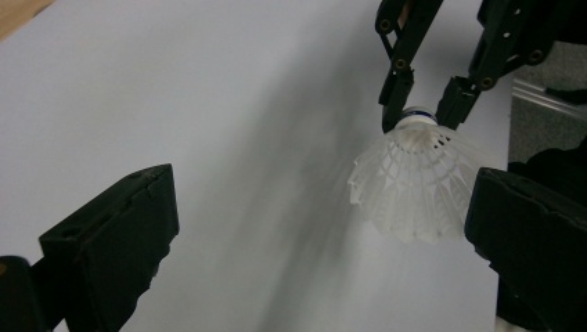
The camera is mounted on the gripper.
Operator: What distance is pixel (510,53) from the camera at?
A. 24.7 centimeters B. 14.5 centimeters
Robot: B. 14.5 centimeters
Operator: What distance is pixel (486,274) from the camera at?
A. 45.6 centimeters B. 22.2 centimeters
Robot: B. 22.2 centimeters
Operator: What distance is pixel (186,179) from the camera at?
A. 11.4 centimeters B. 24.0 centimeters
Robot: B. 24.0 centimeters
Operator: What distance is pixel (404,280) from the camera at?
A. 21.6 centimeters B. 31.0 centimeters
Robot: A. 21.6 centimeters
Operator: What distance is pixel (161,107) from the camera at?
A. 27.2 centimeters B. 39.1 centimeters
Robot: A. 27.2 centimeters
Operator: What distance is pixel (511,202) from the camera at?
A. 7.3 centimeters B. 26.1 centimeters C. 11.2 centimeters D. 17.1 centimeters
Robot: A. 7.3 centimeters
